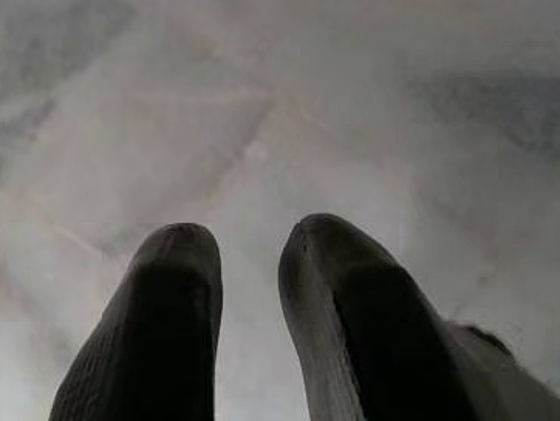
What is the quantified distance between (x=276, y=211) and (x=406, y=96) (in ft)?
0.575

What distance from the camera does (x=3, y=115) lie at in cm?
66.7

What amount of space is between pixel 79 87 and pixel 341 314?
65.0cm

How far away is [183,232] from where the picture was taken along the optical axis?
0.093m

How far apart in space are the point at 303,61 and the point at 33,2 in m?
0.308

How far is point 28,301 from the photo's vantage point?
2.192ft

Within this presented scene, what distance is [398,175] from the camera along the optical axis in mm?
656

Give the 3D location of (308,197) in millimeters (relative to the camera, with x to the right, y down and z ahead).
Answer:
(28, -14, 658)

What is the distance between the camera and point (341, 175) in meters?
0.657

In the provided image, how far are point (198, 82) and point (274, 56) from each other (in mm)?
84

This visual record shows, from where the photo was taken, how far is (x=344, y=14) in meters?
0.653

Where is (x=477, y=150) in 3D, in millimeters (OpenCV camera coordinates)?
(195, -60, 655)

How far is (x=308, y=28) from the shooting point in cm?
65.4

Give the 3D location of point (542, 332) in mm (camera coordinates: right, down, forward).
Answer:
(255, 119, 655)

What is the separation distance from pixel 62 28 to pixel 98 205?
198 millimetres

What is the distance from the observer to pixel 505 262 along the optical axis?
0.655 metres

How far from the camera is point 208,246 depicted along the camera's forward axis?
0.303ft

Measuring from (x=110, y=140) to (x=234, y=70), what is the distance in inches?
5.97
